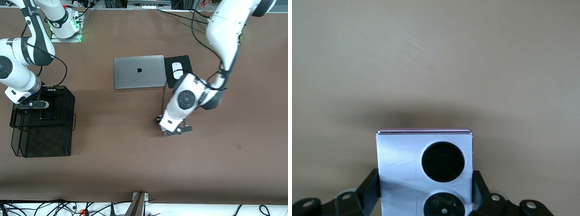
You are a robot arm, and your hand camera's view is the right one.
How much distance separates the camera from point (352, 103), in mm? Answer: 186mm
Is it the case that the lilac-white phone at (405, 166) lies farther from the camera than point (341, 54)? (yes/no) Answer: No
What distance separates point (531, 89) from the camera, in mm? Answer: 204mm
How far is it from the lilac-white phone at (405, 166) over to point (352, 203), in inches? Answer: 1.7in
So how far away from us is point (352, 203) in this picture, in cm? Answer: 10.3cm
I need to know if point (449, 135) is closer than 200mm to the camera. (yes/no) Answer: Yes
